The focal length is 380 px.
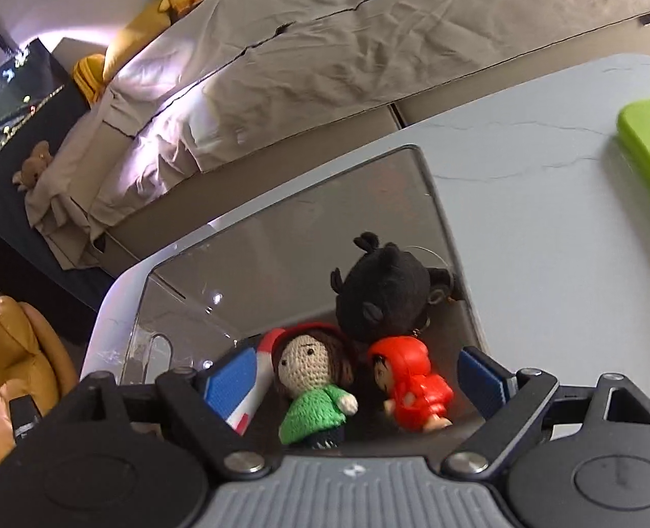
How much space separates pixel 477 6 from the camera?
2.270 ft

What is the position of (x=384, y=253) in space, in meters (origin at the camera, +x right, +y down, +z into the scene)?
(0.048, -0.009, 0.306)

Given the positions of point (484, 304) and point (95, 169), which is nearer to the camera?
point (484, 304)

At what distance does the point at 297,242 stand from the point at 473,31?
0.75m

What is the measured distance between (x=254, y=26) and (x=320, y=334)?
1.35 meters

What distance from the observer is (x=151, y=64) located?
133.6cm

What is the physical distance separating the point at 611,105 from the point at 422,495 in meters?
0.54

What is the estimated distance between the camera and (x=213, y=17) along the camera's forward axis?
1.21m

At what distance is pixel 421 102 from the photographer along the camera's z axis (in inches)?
35.01

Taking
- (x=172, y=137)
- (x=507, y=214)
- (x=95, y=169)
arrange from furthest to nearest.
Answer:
(x=95, y=169), (x=172, y=137), (x=507, y=214)

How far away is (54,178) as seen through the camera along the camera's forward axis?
1.07 m

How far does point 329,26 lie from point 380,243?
934 millimetres

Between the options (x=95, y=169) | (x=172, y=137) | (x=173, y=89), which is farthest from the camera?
(x=173, y=89)

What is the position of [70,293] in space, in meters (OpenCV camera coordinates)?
(-1.017, 0.117, 1.270)

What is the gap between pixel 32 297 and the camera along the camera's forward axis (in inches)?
48.47

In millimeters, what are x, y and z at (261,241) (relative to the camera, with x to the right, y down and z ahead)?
(-57, -20, 341)

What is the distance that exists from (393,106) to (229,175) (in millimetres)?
492

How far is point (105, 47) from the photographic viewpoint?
140.1 cm

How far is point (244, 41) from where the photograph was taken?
126.4 centimetres

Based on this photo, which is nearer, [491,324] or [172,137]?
[491,324]

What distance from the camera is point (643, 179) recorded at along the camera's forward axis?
0.29 m

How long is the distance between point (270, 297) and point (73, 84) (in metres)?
1.88

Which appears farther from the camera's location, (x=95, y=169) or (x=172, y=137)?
(x=95, y=169)
